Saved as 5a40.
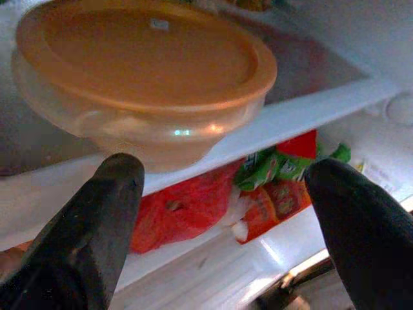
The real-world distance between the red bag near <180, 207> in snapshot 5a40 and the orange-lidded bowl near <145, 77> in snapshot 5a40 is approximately 21.1 cm.
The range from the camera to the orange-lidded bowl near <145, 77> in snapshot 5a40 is 11.0 cm.
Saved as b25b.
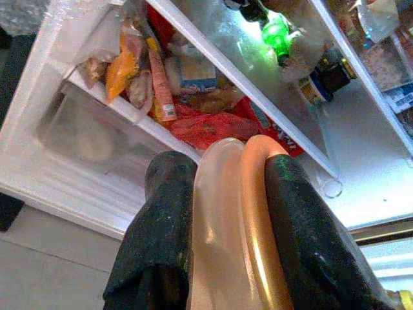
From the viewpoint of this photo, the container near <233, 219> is 7.8 cm away.
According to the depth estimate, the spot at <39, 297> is 60.7 cm from the camera.
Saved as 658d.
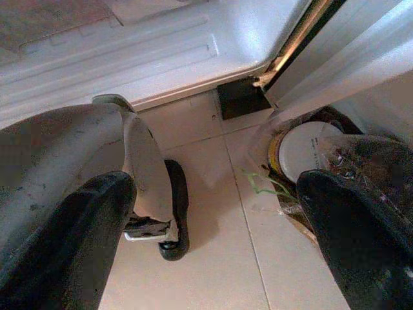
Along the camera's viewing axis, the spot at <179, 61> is 42.0 cm out.
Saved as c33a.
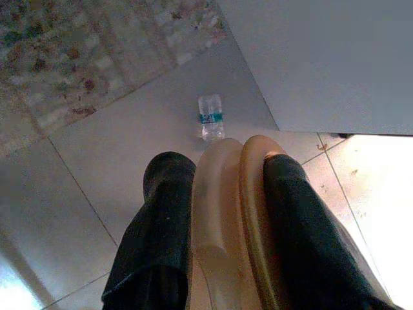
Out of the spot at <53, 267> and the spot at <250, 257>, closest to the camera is the spot at <250, 257>.
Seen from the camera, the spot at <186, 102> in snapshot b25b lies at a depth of 58.7 cm.
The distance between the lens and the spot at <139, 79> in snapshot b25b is 51.2 cm.
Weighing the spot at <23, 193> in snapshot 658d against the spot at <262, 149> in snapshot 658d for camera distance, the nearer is the spot at <23, 193> in snapshot 658d.
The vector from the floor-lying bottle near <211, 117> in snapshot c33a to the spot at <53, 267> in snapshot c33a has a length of 54.4 cm.
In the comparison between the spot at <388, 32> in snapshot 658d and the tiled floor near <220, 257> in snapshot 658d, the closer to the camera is the spot at <388, 32> in snapshot 658d.
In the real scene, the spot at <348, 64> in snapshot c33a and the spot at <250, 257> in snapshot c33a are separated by 34.5 cm, point to point.
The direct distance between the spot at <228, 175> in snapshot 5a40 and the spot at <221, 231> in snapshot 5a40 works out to 8.9 cm.
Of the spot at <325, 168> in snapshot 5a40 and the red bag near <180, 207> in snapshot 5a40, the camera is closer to the spot at <325, 168> in snapshot 5a40.
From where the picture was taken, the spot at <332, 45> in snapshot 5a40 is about 37.2 cm away.
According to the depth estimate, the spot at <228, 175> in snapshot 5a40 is 30.6 cm from the camera.
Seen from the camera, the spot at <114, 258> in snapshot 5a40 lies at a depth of 7.2 cm.
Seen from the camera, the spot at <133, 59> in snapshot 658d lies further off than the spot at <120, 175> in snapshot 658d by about 32.7 cm.
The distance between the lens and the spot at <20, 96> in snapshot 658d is 43.9 cm.
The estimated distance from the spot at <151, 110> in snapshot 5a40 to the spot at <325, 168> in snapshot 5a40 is 6.5 cm.
